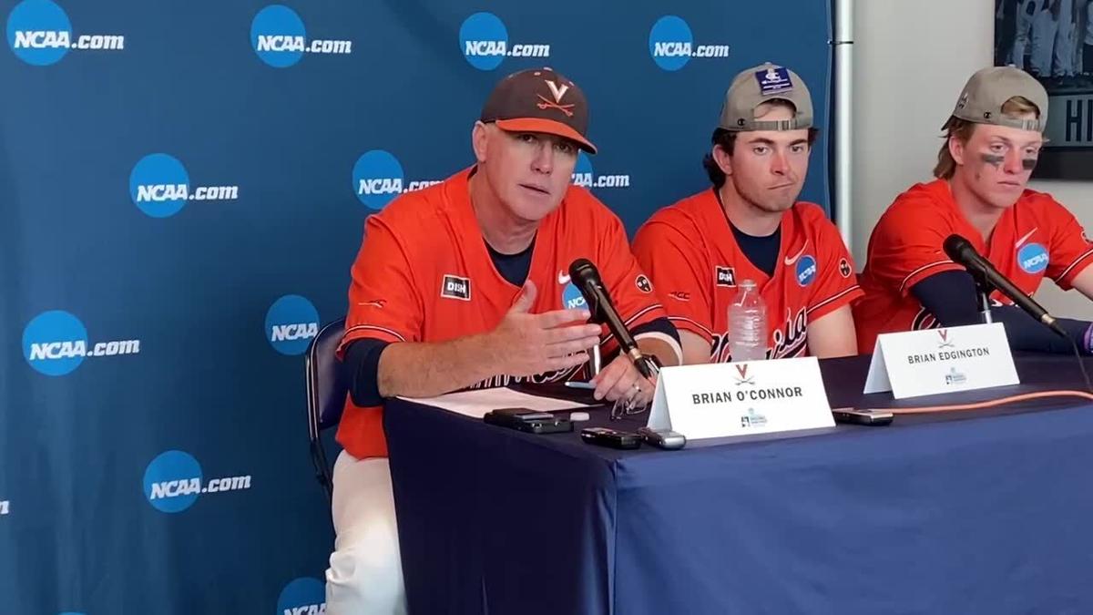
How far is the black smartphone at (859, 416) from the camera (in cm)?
164.6
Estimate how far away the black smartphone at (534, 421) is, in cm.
163.9
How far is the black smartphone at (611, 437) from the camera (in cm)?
149.7
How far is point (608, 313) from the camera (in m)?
1.786
